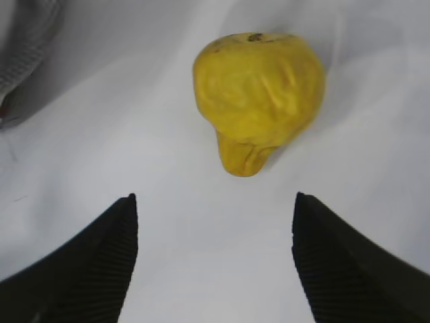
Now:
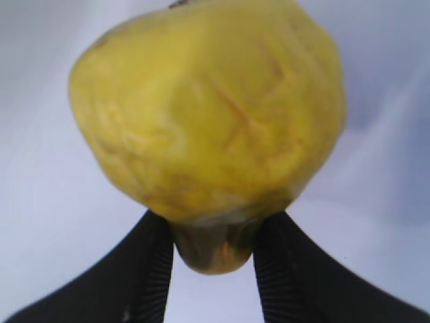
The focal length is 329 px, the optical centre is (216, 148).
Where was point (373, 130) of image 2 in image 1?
[356, 105]
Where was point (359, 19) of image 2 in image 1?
[337, 31]
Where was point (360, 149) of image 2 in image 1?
[347, 120]
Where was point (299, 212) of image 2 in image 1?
[308, 168]
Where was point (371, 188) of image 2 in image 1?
[359, 147]
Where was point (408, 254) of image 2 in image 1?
[393, 196]
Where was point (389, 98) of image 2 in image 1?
[364, 82]
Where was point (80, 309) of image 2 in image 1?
on the gripper
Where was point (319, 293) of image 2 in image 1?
on the gripper
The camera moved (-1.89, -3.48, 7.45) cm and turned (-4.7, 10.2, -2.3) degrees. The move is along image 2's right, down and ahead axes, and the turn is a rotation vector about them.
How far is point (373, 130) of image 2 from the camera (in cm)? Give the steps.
In image 1: (356, 105)
Lens distortion: small
With the camera's turn undone = (356, 105) rotated by (4.7, -10.2, 2.3) degrees = (294, 85)
Parallax in x = 294 - 373 = -79 px
Pixels from centre = 294 - 216 = 78 px
Depth = (focal length * move right - pixels from centre * move ahead) / parallax = (329 * (-1.89) - 78 * 7.45) / (-79) = (-621.81 - 581.1) / (-79) = -1202.91 / (-79) = 15.2 cm
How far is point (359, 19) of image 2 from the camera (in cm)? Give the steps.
In image 1: (337, 31)
Lens distortion: small
With the camera's turn undone = (337, 31) rotated by (4.7, -10.2, 2.3) degrees = (282, 10)
Parallax in x = 282 - 359 = -77 px
Pixels from centre = 282 - 216 = 66 px
Depth = (focal length * move right - pixels from centre * move ahead) / parallax = (329 * (-1.89) - 66 * 7.45) / (-77) = (-621.81 - 491.7) / (-77) = -1113.51 / (-77) = 14.5 cm
